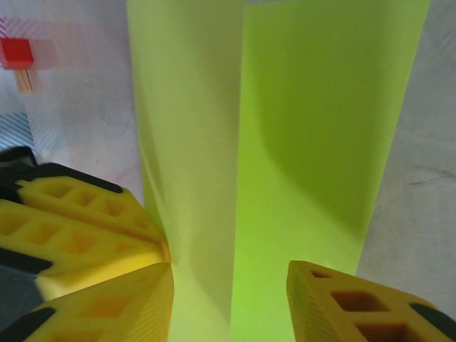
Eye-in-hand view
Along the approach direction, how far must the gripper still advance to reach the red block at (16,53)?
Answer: about 12.7 inches
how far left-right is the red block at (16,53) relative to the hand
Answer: left by 10.8 inches
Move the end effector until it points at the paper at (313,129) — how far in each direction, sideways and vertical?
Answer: right by 1.1 inches and up by 1.8 inches
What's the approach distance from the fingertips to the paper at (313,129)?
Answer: about 0.7 inches
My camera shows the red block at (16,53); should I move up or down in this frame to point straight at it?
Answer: up
